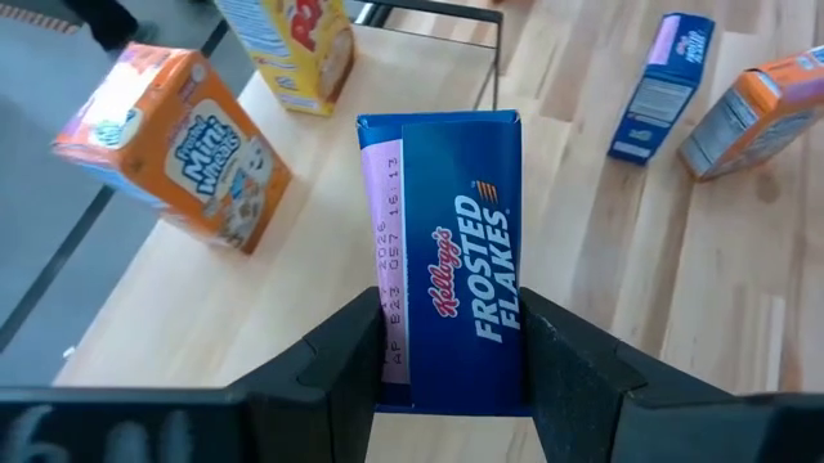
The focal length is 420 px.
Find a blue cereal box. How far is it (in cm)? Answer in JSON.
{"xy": [442, 158], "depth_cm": 9.3}
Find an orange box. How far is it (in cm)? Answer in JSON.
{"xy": [161, 134], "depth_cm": 20.5}
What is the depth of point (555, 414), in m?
0.079
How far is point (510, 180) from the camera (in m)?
0.093
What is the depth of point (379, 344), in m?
0.090
